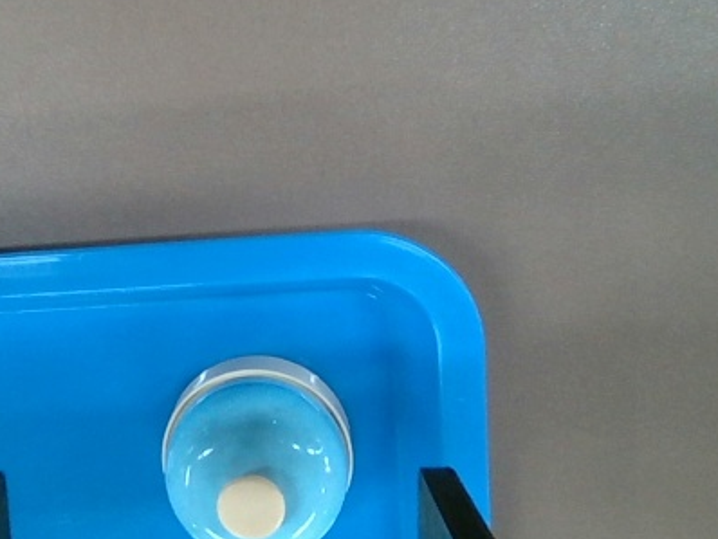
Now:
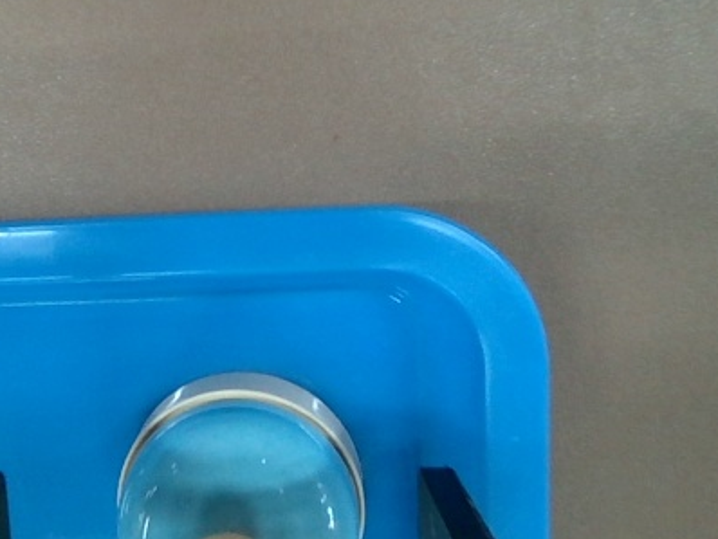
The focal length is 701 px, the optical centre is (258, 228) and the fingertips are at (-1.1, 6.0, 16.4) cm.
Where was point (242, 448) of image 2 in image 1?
[258, 413]
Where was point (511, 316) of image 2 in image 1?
[456, 310]
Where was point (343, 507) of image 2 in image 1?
[335, 455]
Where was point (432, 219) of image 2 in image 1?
[398, 240]
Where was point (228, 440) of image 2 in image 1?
[247, 408]
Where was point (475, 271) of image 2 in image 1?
[429, 278]
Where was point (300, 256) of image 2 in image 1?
[298, 270]
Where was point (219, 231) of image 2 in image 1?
[235, 253]
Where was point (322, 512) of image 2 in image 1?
[320, 460]
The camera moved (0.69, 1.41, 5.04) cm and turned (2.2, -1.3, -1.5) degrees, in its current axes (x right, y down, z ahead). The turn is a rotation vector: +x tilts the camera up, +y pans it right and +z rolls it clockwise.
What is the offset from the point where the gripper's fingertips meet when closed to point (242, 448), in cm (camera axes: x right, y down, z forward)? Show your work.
Match in image 1: (258, 413)
Lens distortion: small
Corrected for the turn = (258, 413) rotated by (-2.2, 1.3, 1.5) degrees = (269, 442)
Disparity in x = 269 - 242 = 27 px
Pixels from centre = 269 - 258 = 11 px
Depth = (focal length × move right - pixels from centre × move ahead) / disparity = (701 × 0.69 - 11 × 5.04) / 27 = (483.69 - 55.44) / 27 = 428.25 / 27 = 15.9 cm
Right of the camera = (x - centre x) × depth / focal length = (242 - 258) × 15.9 / 701 = -0.4 cm
Down from the camera = (y - centre y) × depth / focal length = (448 - 228) × 15.9 / 701 = 5.0 cm
From the fingertips = (right, down, depth) - fingertips = (-0.4, 5.0, 15.9) - (-1.1, 6.0, 16.4) = (0.7, -1.0, -0.5) cm
Between the fingers? yes
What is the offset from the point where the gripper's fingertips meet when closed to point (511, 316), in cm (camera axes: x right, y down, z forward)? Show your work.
Match in image 1: (456, 310)
Lens distortion: small
Corrected for the turn = (456, 310) rotated by (-2.2, 1.3, 1.5) degrees = (472, 344)
Disparity in x = 472 - 511 = -39 px
Pixels from centre = 472 - 258 = 214 px
Depth = (focal length × move right - pixels from centre × move ahead) / disparity = (701 × 0.69 - 214 × 5.04) / (-39) = (483.69 - 1078.56) / (-39) = -594.87 / (-39) = 15.3 cm
Right of the camera = (x - centre x) × depth / focal length = (511 - 258) × 15.3 / 701 = 5.5 cm
Down from the camera = (y - centre y) × depth / focal length = (316 - 228) × 15.3 / 701 = 1.9 cm
From the fingertips = (right, down, depth) - fingertips = (5.5, 1.9, 15.3) - (-1.1, 6.0, 16.4) = (6.6, -4.1, -1.1) cm
Between the fingers? no
